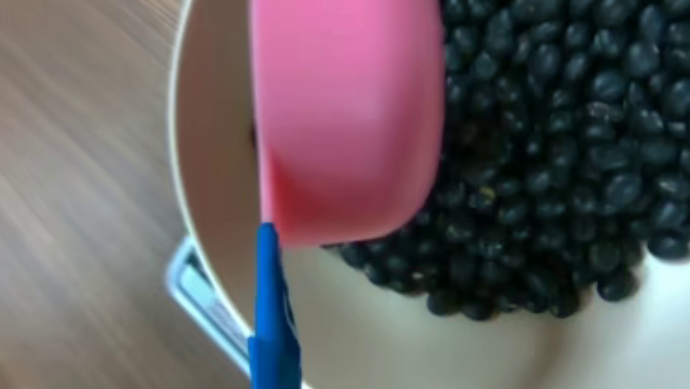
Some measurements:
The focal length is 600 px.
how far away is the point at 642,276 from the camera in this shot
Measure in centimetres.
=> I'd estimate 17.7cm.
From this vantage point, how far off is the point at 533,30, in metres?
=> Its depth is about 0.177m.
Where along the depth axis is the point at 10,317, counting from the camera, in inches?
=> Close to 13.2in.
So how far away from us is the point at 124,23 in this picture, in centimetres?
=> About 29.8cm.
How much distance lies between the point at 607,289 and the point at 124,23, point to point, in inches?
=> Straight line: 9.8in.
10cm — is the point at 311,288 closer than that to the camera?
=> no
